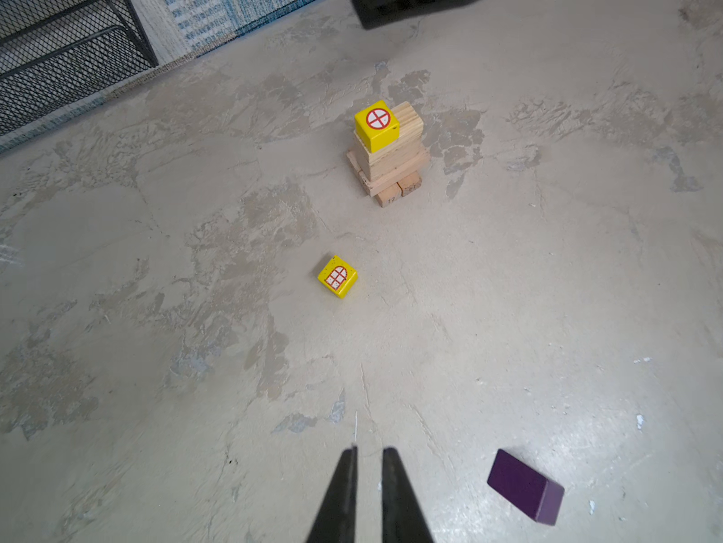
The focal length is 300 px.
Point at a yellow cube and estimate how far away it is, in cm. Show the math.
Pixel: (377, 125)
Edges: (359, 136), (395, 116)
Size in the image = √((395 − 359)² + (136 − 116)²) = 41 px
Physical size ≈ 3.4 cm
Distance from the camera = focal length × physical size / size in the image = 300 × 3.4 / 41 = 24.9 cm
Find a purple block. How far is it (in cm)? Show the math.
Pixel: (525, 487)
Edges: (514, 505), (536, 471)
Size in the image = √((536 − 514)² + (505 − 471)²) = 40 px
Physical size ≈ 3.0 cm
Distance from the camera = focal length × physical size / size in the image = 300 × 3.0 / 40 = 22.5 cm
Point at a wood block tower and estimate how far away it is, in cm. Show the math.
Pixel: (389, 155)
Edges: (368, 107), (412, 191)
Size in the image = √((412 − 368)² + (191 − 107)²) = 95 px
Physical size ≈ 9.7 cm
Distance from the camera = focal length × physical size / size in the image = 300 × 9.7 / 95 = 30.6 cm
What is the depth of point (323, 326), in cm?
30.5
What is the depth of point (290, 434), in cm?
27.9
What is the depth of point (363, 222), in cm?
33.5
